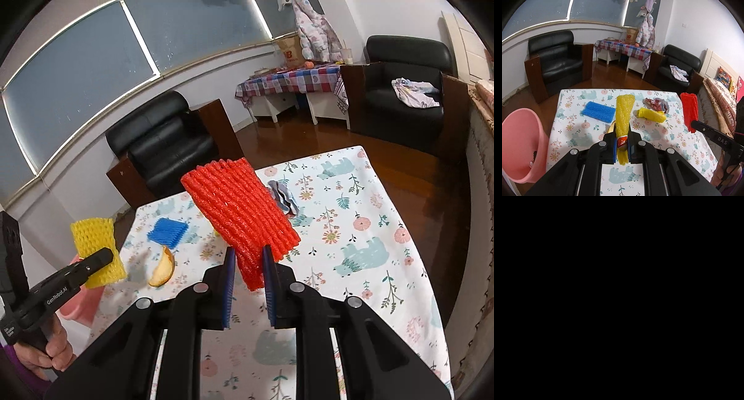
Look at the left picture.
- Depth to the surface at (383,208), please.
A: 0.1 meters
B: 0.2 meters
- B
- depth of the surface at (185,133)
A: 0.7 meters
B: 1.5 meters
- B
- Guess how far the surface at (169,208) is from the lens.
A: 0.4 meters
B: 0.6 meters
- A
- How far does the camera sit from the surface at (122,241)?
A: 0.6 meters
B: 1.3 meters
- B
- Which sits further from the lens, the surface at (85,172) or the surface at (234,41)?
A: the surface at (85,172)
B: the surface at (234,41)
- B
